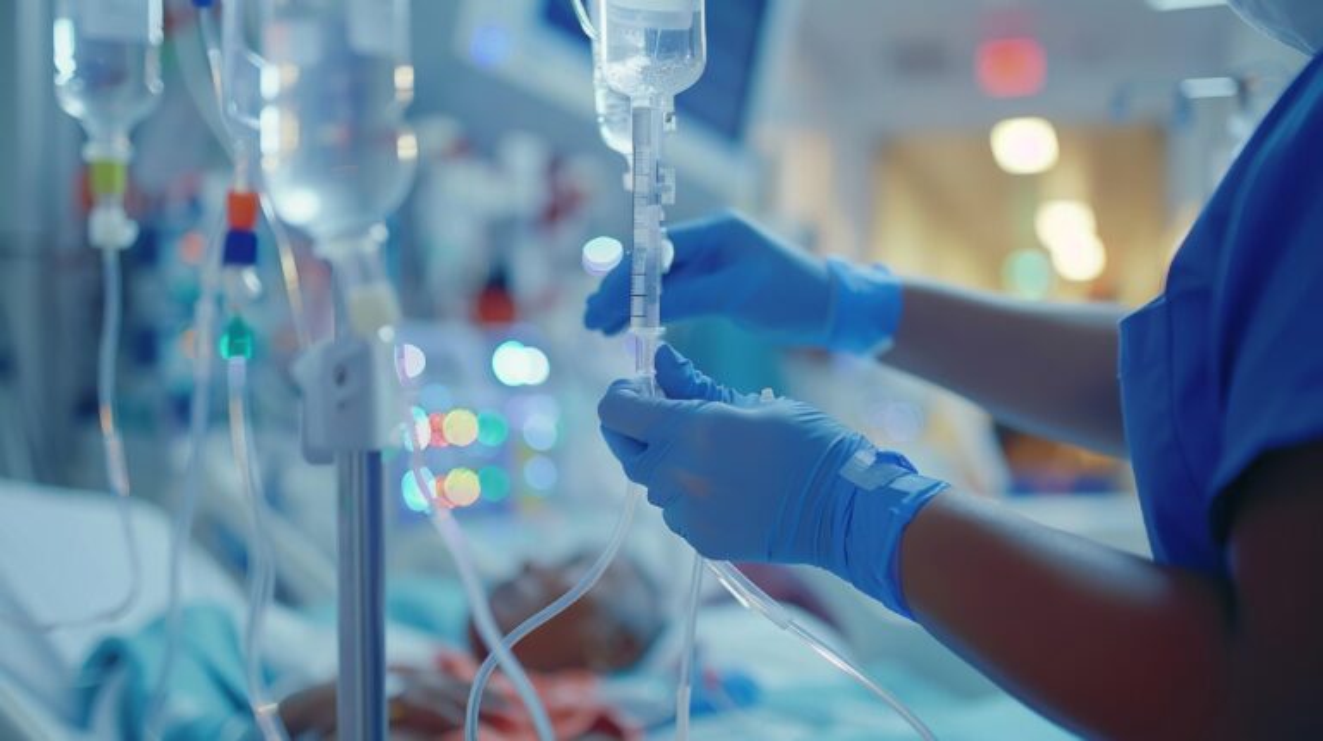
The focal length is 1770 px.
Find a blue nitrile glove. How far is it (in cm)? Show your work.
Position in the image: (763, 476)
Edge pixels: (602, 404), (898, 538)
Size in pixels = √((898 − 602)² + (538 − 404)²) = 325 px
Actual size ≈ 18.0 cm
Distance = focal length × actual size ÷ size in pixels = 1770 × 18.0 ÷ 325 = 98.0 cm
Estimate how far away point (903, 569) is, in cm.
94.4
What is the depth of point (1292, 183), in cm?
92.2
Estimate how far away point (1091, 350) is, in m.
1.244
